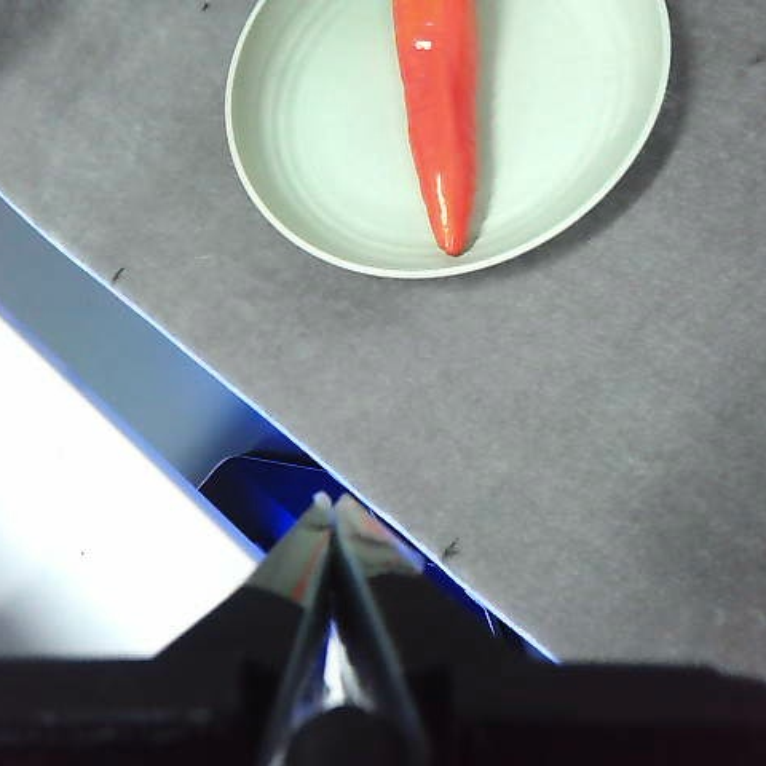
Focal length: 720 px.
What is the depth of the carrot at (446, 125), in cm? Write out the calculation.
Actual span ≈ 3.0 cm
Opposite edges: (408, 128), (474, 124)
Span in the image = √((474 - 408)² + (128 - 124)²) = 66 px
Distance from the camera = focal length · actual span / span in the image = 720 · 3.0 / 66 = 32.7 cm
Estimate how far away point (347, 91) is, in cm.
36.3
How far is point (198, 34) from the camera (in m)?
0.398
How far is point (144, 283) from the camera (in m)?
0.371
